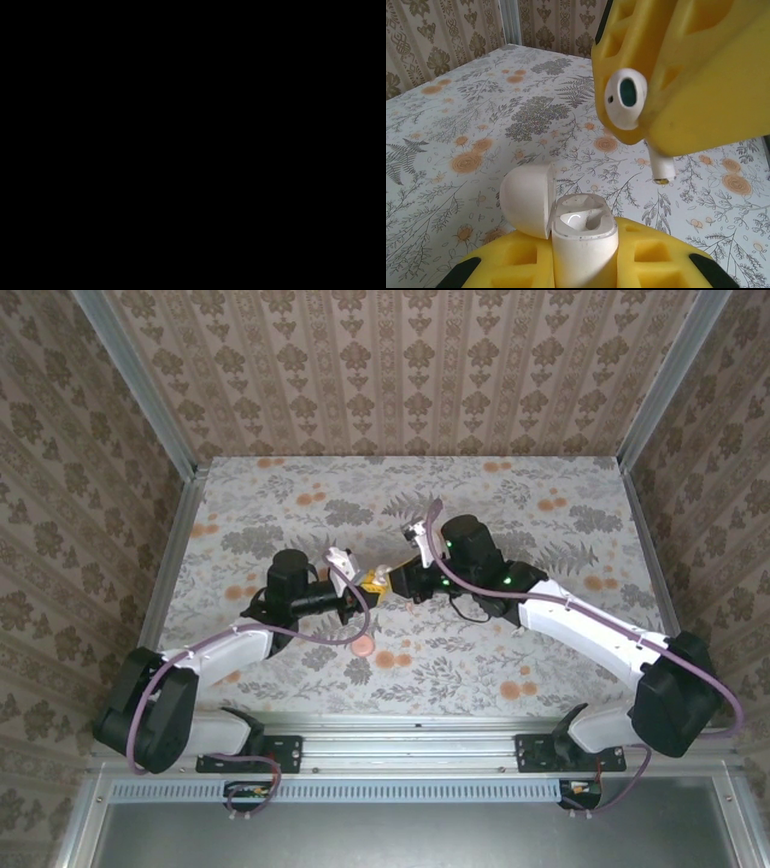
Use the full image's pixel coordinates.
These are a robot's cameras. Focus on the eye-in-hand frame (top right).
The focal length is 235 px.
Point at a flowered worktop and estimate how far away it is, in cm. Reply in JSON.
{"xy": [458, 120], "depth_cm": 43.0}
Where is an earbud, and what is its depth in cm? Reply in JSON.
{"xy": [626, 99], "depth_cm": 5.6}
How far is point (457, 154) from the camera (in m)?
0.36
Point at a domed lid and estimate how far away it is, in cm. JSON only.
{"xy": [525, 201], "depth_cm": 6.4}
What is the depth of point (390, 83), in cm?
48.4
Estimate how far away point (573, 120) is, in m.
0.45
